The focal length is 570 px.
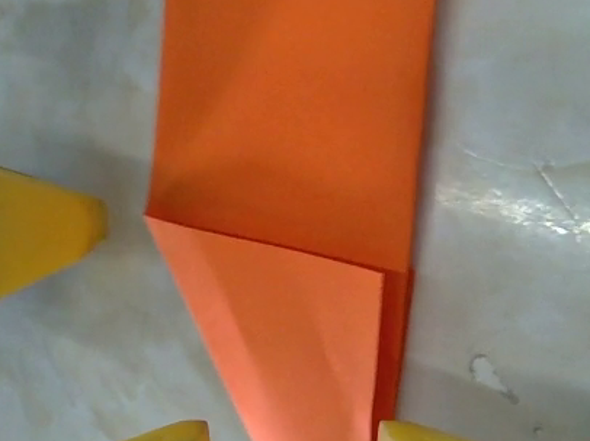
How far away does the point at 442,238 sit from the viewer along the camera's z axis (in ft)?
0.426

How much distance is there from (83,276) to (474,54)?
0.159m

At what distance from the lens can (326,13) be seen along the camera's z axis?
0.148m

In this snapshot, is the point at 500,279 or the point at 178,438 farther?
the point at 500,279

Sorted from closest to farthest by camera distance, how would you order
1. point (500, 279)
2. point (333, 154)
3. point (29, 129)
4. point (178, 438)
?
point (178, 438), point (500, 279), point (333, 154), point (29, 129)

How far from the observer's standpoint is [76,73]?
0.221 m

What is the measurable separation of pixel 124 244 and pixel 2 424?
121 mm

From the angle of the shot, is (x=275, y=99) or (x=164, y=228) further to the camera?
(x=164, y=228)

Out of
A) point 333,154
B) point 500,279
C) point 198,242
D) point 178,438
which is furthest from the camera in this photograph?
point 198,242

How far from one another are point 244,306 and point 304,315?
0.021m

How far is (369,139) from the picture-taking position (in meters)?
0.140

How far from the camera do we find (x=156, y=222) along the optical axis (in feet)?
0.599

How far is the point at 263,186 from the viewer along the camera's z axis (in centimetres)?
16.0

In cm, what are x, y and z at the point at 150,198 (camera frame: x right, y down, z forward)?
(-4.8, -0.8, 19.1)

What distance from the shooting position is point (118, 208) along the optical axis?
0.203m

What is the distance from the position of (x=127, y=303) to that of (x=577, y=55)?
0.156 m

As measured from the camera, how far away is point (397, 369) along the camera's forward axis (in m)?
0.132

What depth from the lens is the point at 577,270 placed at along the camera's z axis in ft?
0.370

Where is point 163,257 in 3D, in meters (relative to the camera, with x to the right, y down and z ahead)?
(-0.043, 0.012, 0.187)

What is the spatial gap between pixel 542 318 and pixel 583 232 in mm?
19

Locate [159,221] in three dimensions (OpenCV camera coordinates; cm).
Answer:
(-4.3, 0.0, 18.2)

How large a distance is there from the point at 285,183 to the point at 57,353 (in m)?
0.132

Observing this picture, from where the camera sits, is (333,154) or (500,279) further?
(333,154)
